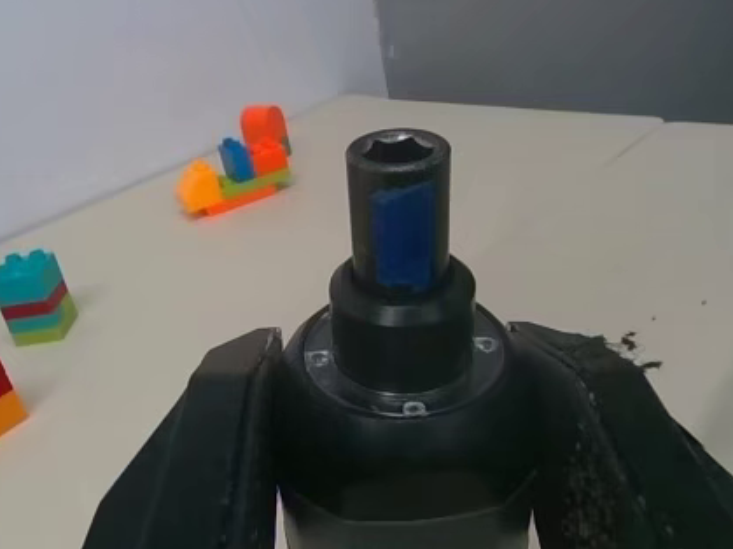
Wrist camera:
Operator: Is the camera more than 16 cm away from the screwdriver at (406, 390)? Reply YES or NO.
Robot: NO
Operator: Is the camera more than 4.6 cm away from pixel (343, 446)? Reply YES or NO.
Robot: YES
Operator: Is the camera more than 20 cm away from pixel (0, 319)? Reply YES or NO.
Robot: YES
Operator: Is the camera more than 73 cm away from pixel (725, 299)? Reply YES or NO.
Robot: NO
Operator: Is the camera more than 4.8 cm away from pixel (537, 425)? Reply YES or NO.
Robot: YES
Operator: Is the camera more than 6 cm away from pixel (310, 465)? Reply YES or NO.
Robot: YES
